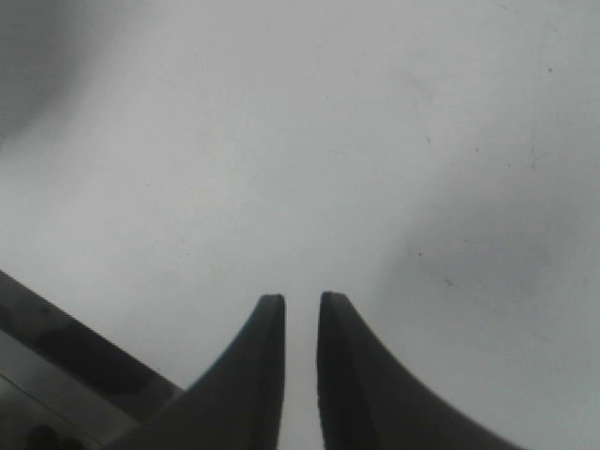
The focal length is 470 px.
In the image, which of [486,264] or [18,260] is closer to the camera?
[486,264]

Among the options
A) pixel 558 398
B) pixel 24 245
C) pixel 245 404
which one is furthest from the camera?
pixel 24 245

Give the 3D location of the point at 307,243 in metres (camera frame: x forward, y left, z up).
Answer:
(0.279, -0.005, -0.022)

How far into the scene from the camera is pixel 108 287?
290 millimetres

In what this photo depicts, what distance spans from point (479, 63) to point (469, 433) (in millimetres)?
249

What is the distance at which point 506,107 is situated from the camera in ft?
0.88

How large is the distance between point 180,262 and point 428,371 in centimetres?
16.0

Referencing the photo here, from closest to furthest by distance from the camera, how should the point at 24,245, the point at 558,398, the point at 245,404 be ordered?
the point at 245,404 → the point at 558,398 → the point at 24,245

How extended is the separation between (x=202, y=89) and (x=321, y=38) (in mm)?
78

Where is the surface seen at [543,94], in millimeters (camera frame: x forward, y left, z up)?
(268, -138, 64)

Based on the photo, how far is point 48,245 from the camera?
0.962 ft

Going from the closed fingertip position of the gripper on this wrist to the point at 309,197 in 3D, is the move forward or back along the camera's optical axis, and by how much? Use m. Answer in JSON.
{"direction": "forward", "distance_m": 0.159}

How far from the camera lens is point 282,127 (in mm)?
281

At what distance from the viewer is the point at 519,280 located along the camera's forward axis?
0.27 meters

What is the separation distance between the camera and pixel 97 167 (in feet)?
0.95

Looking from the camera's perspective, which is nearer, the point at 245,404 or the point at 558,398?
the point at 245,404

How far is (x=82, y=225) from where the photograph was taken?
29.1 cm

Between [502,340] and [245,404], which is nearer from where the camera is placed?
[245,404]

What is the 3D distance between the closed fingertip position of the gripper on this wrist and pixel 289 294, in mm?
161

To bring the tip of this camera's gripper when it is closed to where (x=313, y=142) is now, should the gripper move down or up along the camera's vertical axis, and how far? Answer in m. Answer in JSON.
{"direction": "up", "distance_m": 0.069}

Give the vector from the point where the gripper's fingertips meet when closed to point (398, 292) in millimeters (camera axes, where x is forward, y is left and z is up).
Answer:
(154, -58, -19)

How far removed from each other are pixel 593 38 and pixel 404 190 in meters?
0.14

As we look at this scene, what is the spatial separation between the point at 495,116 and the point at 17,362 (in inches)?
12.75

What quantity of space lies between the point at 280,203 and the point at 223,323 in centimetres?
8.0

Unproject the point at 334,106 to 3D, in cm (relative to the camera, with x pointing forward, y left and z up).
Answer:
(27.8, -2.0, 6.0)

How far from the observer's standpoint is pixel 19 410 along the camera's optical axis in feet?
0.96

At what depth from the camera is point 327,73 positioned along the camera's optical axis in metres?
0.28
